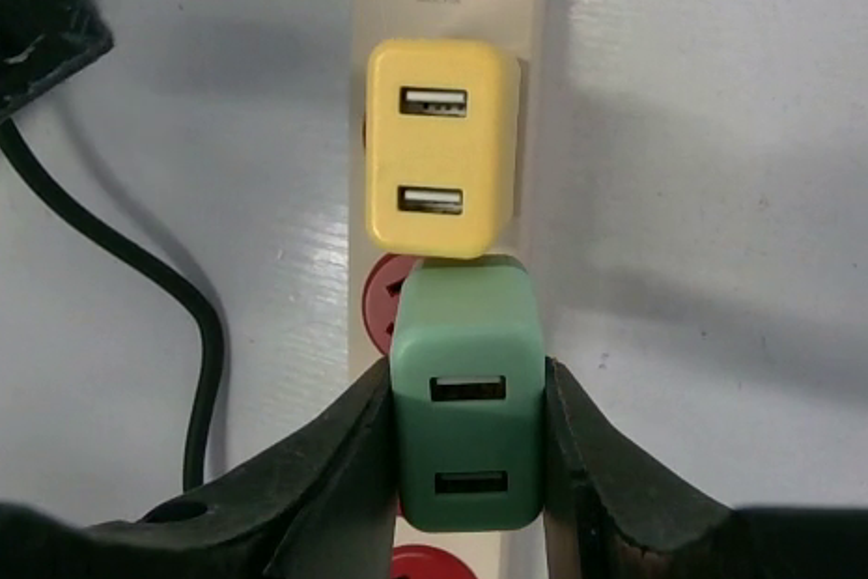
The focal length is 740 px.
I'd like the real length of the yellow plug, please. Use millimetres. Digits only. 39
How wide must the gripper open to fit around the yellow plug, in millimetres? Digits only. 28
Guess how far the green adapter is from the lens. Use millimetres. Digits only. 120
